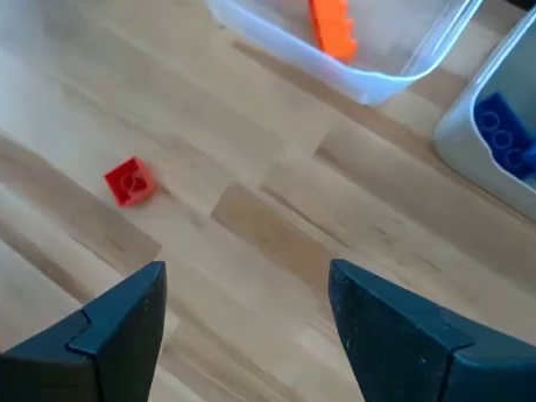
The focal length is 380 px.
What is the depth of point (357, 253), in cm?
31.0
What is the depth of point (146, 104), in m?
0.345
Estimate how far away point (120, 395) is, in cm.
7.0
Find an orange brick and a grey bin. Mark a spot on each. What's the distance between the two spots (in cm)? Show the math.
Orange brick: at (331, 27), depth ~ 28.4 cm
Grey bin: at (460, 132), depth ~ 24.2 cm
Offset in the image plane ~ 11.3 cm
Depth offset = 28.4 - 24.2 = 4.2 cm
Straight-line distance = sqrt(offset in the image plane**2 + depth offset**2) = sqrt(11.3**2 + 4.2**2) = 12.1 cm
